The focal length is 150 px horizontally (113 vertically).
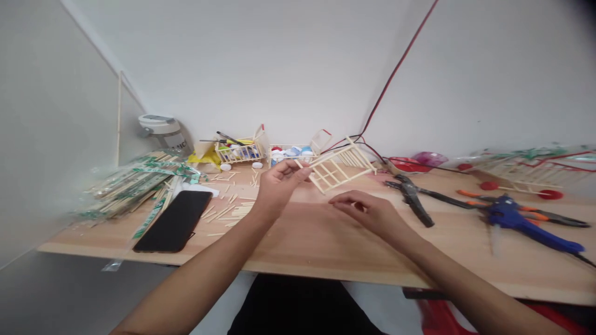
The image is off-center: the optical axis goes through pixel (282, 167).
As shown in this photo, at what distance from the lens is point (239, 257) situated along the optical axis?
0.20 metres

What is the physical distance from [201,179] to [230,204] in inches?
5.63

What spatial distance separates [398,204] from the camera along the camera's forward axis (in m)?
0.36

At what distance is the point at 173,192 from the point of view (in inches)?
14.15

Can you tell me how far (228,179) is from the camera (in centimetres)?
42.4

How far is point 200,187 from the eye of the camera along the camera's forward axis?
1.270 feet

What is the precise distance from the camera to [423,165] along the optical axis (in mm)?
448

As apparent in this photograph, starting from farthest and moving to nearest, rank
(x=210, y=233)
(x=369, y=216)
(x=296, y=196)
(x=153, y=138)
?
(x=153, y=138) → (x=296, y=196) → (x=210, y=233) → (x=369, y=216)

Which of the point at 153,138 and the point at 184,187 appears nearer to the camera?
the point at 184,187

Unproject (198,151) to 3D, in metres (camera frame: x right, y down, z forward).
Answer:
(-0.238, -0.059, 0.416)

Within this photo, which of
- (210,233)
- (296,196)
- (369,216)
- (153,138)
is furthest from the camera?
(153,138)

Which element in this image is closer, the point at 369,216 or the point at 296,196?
the point at 369,216

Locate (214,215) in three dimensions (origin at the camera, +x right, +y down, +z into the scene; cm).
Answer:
(-14.8, 13.9, 32.2)

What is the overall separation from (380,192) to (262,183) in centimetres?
33.8

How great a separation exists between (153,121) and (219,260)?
438mm

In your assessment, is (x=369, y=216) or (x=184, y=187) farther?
(x=184, y=187)

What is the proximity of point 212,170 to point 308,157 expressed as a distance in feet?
0.93

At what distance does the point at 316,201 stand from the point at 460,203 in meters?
0.35

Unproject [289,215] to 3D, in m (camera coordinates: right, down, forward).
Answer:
(0.014, 0.135, 0.316)

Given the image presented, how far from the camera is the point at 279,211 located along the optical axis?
22.0 cm

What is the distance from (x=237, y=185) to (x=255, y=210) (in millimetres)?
201

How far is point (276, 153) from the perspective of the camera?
0.41m

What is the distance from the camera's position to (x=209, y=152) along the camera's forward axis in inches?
18.23
